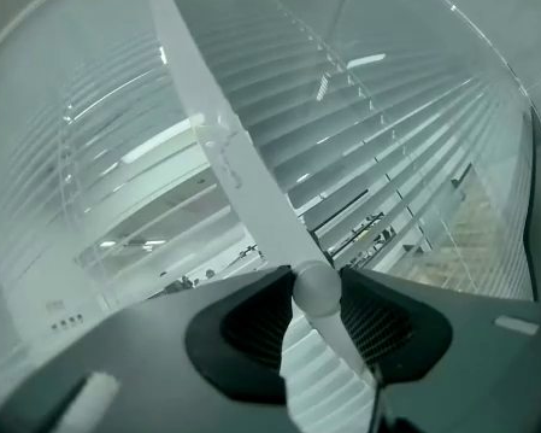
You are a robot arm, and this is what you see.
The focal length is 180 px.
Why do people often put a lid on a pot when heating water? A lid keeps heat and steam in, so the water boils sooner.
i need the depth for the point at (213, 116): 12.6 cm
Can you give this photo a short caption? Gripper holding a small round object by window blinds
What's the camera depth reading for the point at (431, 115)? 16.4 cm
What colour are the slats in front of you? The slats look white, with a slight greenish-grey tint.
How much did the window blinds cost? I can't tell from the photo.
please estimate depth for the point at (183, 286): 14.6 cm
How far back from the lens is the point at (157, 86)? 15.1 cm
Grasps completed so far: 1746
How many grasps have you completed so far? 1746 grasps
